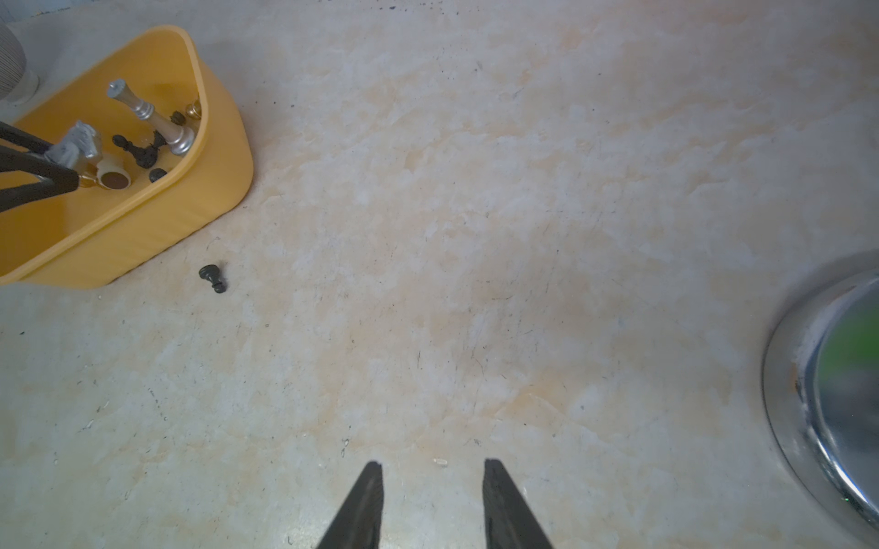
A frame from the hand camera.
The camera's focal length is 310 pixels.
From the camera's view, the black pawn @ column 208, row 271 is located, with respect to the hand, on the left.
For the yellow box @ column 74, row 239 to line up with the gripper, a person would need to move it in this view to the right.
